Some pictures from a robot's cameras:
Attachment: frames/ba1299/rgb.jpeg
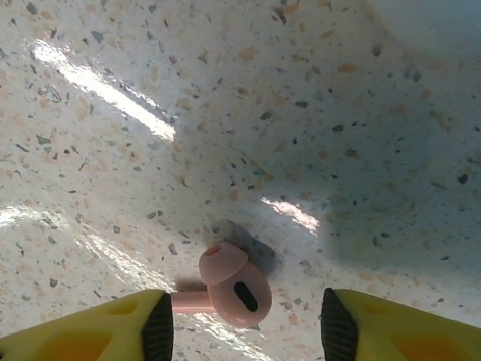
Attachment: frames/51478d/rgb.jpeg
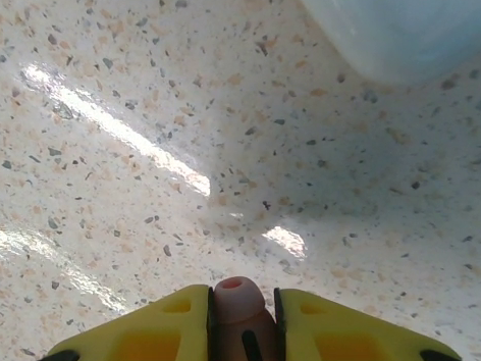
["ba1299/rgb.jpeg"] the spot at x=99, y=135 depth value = 10.1 cm.
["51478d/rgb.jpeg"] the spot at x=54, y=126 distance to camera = 11.5 cm.
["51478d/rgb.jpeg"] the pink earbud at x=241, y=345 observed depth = 8.3 cm.
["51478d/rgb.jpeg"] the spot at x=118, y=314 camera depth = 14.1 cm.
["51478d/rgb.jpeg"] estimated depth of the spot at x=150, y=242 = 12.6 cm.
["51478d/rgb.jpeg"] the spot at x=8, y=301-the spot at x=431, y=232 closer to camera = The spot at x=431, y=232.
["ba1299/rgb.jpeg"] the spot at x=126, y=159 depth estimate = 10.2 cm.
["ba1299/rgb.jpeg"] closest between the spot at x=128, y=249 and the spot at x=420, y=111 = The spot at x=420, y=111.
